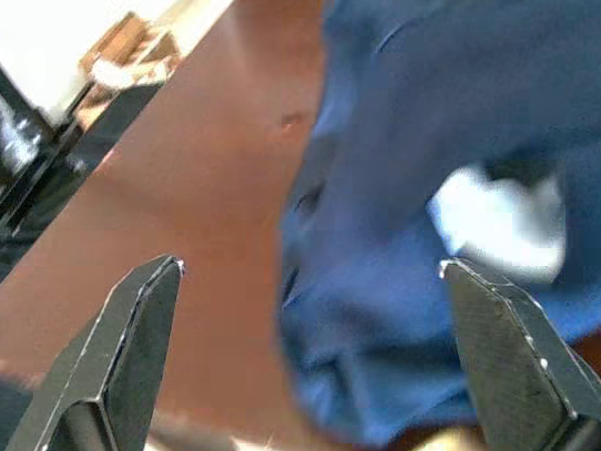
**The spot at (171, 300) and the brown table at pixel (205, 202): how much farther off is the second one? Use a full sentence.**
With the spot at (171, 300) set to zero depth, the brown table at pixel (205, 202) sits at 20.0 centimeters.

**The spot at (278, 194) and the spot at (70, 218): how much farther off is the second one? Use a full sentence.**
With the spot at (278, 194) set to zero depth, the spot at (70, 218) sits at 5.5 centimeters.

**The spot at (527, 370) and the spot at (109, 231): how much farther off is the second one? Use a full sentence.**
With the spot at (527, 370) set to zero depth, the spot at (109, 231) sits at 23.8 centimeters.

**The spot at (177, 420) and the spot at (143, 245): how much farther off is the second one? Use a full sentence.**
With the spot at (177, 420) set to zero depth, the spot at (143, 245) sits at 9.0 centimeters.

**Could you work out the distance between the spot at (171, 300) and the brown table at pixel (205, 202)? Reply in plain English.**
Straight-line distance, the spot at (171, 300) to the brown table at pixel (205, 202): 20.6 centimeters.

